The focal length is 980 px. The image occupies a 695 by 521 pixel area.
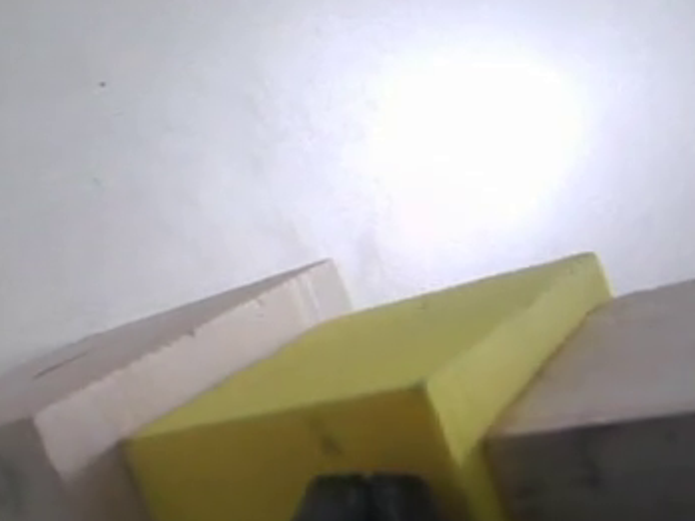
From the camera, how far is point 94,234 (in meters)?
0.263

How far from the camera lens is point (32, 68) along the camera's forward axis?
0.261m

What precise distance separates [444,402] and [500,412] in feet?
0.038

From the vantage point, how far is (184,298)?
282mm

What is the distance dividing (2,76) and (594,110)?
14.47 inches

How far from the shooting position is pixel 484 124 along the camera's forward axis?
44.3 cm

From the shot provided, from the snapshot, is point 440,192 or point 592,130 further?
point 592,130

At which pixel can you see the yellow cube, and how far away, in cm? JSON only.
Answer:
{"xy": [312, 434], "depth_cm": 13.0}

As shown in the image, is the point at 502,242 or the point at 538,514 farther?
the point at 502,242

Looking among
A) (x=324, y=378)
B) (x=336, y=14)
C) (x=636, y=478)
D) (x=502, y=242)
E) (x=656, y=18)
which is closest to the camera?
(x=636, y=478)

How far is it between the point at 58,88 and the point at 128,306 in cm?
6.1

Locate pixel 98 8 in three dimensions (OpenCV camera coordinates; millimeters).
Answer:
(-70, -71, 284)

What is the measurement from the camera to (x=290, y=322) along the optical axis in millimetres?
194

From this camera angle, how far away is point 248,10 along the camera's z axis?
1.097 ft

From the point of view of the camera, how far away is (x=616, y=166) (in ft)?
1.803

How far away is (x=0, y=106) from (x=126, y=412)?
4.84 inches

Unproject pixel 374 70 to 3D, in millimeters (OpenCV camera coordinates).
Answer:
(11, -74, 386)

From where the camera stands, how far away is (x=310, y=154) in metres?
0.341
